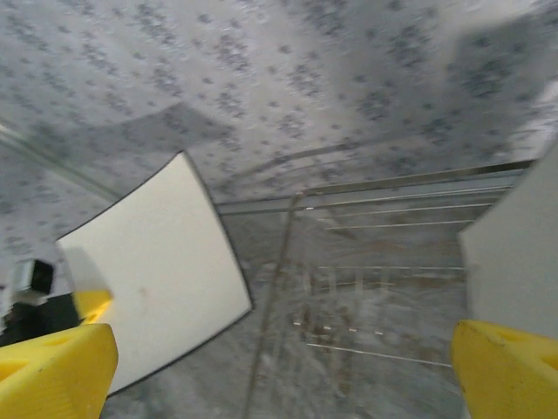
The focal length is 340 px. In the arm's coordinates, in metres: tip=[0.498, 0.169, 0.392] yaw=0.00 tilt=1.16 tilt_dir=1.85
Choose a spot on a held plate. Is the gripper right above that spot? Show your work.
Held plate: pixel (149, 289)
Going straight down, the gripper lands: below the picture
Error right in the picture: about -0.285 m
Error up in the picture: about 0.140 m
Picture right, in the arm's axes = (cos(yaw), sin(yaw)) = (cos(0.00), sin(0.00)) = (1.000, 0.000)
Picture up, in the arm's axes = (-sin(yaw), cos(yaw)) = (0.000, 1.000)
Move = error right * picture right + error up * picture up = -0.285 * (1.000, 0.000) + 0.140 * (0.000, 1.000) = (-0.285, 0.140) m
New position = tip + move = (0.498, 0.169) + (-0.285, 0.140) = (0.213, 0.309) m
Distance to move = sqrt((-0.285)^2 + 0.140^2) = 0.318 m
Lined up (within 0.02 m)? 0.318 >= 0.02, so no
